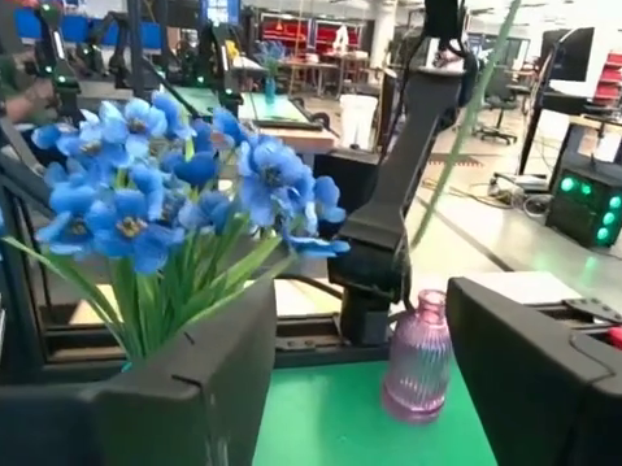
Question: What vertical offset, in the gripper frame, lies between the vase at 420,377 and the gripper's approach axis in millimetres? A rough figure will do. Answer in a sentence.
Answer: It's 212 mm down.

Question: fingertips to the vase at 420,377, forward component along the tool axis only in millimetres? A rough figure will do. Answer in a sentence.
Answer: I'd say 226 mm.

Question: Left or right of the claw is the vase at 420,377? Tell me briefly.
Answer: Easy: right.

